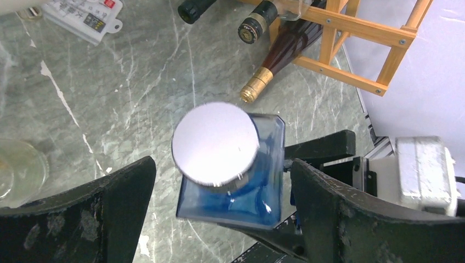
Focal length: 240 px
Prompt: quick check: the gold-foiled bottle left or right of the tool tip
Answer in a sentence.
Response: Pretty sure it's right.

